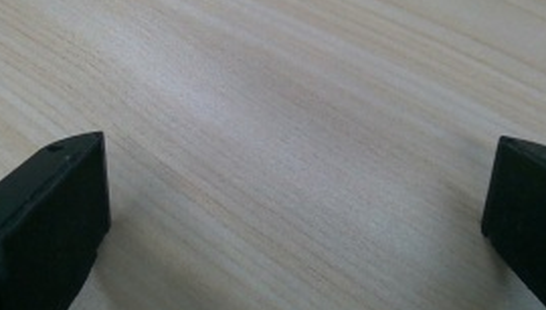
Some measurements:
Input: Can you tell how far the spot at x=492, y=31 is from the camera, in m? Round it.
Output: ~0.13 meters.
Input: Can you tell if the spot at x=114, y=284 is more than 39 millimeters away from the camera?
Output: Yes.
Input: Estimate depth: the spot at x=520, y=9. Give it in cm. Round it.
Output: ~13 centimeters.
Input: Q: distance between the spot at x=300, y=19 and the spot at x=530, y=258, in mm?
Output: ~85 millimeters.
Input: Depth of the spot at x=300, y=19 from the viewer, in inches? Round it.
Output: ~5 inches.
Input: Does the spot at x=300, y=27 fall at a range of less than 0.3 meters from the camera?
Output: Yes.
